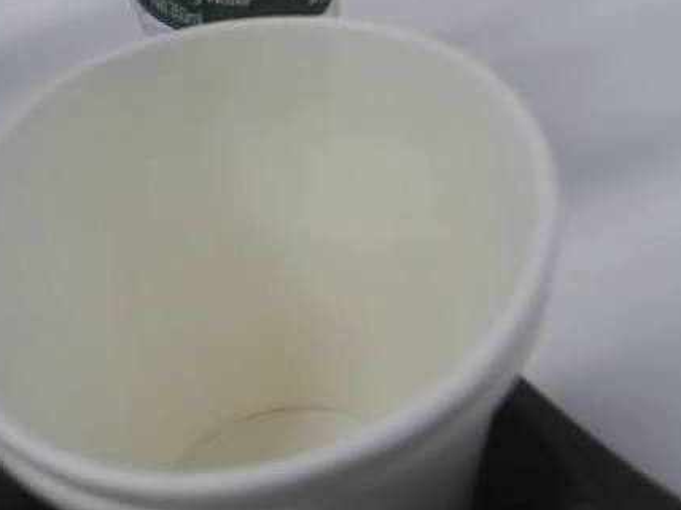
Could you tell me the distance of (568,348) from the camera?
0.735 feet

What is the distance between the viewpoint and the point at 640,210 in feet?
0.85

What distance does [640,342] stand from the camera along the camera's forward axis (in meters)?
0.22

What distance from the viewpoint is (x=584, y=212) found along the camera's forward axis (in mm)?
265

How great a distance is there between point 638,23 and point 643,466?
0.719 ft

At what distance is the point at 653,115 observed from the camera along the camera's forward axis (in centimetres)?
29.6

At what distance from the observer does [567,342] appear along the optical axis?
0.742ft

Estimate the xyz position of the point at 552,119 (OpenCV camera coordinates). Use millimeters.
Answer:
(81, -52, 305)

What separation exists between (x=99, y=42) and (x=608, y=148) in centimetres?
28.8

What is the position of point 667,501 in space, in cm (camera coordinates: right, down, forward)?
(3.2, 2.4, 8.0)

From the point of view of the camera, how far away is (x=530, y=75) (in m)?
0.33

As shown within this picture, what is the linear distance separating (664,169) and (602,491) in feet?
0.70

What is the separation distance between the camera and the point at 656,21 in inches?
13.51

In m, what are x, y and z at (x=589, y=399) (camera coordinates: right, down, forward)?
(0.065, 0.038, 0.211)

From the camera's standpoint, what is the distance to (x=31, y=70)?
1.392ft
